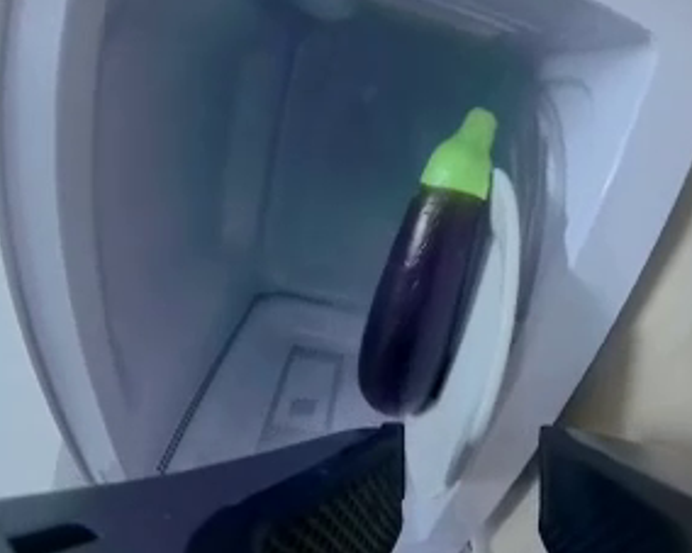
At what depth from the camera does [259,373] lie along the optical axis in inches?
13.12

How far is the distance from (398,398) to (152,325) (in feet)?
0.517

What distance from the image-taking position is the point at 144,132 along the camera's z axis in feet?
0.581

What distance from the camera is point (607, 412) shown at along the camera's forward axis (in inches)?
5.08

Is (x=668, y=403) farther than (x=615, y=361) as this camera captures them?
No

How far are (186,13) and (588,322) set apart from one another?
23.4 cm

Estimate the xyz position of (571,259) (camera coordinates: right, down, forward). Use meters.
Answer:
(0.077, -0.005, 0.110)

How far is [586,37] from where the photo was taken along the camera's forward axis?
0.100 metres

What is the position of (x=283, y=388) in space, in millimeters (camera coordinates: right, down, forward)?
(-56, 97, 329)

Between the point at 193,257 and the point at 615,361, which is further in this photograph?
the point at 193,257

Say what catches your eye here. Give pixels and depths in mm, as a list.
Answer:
- plate (510, 283): 118 mm

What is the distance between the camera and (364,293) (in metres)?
0.419

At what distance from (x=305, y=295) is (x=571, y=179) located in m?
0.343

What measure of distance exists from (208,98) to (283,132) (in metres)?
0.126

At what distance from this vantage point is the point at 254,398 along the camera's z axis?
31.0 centimetres

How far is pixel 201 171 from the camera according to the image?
0.818 ft

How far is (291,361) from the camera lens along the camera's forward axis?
359mm

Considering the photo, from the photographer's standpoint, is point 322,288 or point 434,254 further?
point 322,288
